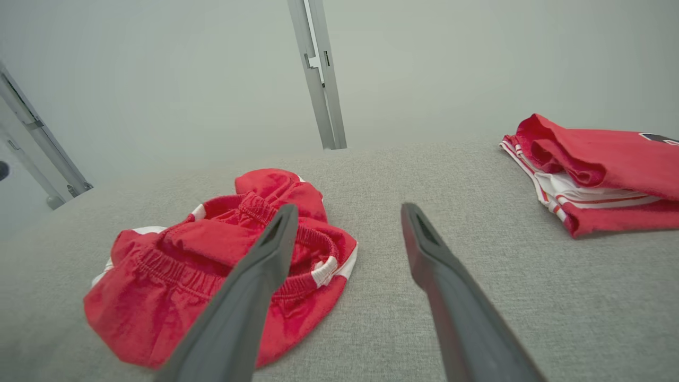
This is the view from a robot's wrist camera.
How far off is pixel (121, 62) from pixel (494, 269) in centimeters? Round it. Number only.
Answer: 103
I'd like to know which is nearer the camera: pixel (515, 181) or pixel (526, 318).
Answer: pixel (526, 318)
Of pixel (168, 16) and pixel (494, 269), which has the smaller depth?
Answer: pixel (494, 269)
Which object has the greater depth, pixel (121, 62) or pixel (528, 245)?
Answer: pixel (121, 62)
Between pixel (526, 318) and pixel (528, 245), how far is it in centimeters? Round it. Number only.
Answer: 7
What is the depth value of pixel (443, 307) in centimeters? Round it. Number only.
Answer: 7
